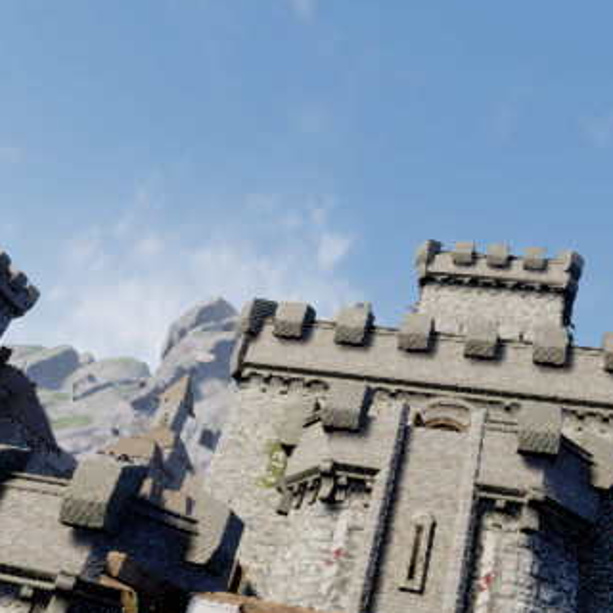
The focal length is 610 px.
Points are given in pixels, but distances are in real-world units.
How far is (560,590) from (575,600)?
102 cm

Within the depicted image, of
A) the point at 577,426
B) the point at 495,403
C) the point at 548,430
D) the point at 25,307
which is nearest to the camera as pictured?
the point at 548,430

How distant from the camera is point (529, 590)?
1728 cm

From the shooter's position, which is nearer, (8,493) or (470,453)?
(8,493)

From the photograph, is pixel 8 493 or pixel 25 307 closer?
pixel 8 493

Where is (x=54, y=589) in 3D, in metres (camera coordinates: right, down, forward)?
(-6.48, 7.42, 15.89)

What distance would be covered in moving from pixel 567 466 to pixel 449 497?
14.5 feet

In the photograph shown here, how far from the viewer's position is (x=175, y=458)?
78.3 metres

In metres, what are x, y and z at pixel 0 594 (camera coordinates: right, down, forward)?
(-8.22, 7.94, 16.82)

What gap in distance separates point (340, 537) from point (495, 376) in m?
10.6

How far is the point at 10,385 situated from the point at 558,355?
174 feet

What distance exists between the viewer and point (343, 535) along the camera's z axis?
19.4m

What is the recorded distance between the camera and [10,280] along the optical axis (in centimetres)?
6476

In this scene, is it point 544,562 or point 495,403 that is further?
point 495,403

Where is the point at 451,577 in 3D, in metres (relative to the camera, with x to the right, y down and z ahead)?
(4.47, 8.41, 17.43)

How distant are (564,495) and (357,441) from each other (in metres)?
7.45

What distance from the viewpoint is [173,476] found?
77.5 meters

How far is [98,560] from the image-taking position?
16.6 metres

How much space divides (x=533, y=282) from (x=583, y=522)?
82.9 feet

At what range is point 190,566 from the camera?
1768 centimetres

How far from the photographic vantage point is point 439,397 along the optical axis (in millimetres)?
25934

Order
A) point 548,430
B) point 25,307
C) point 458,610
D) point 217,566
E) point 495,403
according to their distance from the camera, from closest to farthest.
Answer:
1. point 458,610
2. point 217,566
3. point 548,430
4. point 495,403
5. point 25,307

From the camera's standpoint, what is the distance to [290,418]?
24682 millimetres
